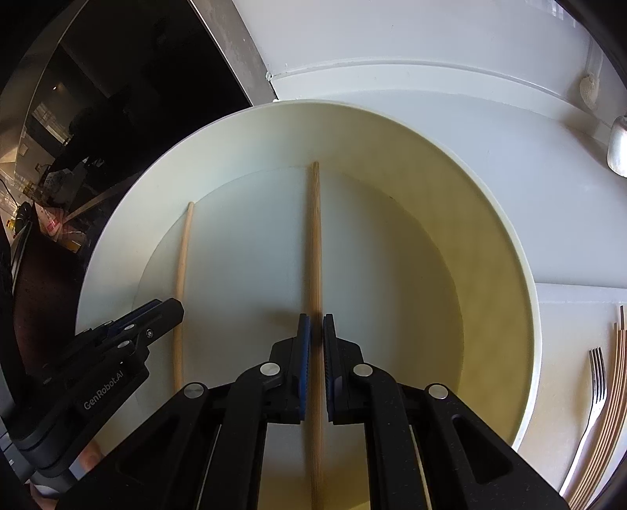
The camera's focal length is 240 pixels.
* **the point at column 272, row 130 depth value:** 15 cm
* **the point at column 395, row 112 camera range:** 21 cm
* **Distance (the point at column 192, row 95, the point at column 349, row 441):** 32 cm
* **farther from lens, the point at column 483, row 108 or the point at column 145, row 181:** the point at column 483, row 108
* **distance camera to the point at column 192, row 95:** 18 cm
